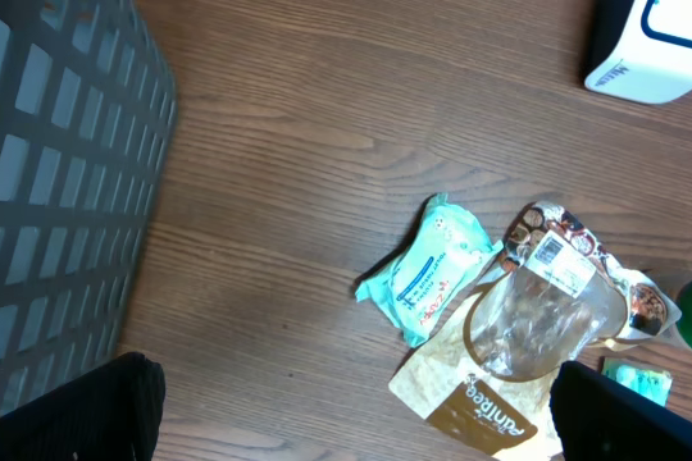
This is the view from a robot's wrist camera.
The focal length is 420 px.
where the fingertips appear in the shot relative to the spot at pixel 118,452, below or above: Above
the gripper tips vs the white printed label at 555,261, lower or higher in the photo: Lower
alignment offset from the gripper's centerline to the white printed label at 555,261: Right: 17.2 cm and down: 10.7 cm
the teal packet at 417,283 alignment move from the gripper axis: Right: 5.3 cm and down: 12.2 cm
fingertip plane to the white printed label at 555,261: 23.6 cm
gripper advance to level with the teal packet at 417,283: 22.7 cm
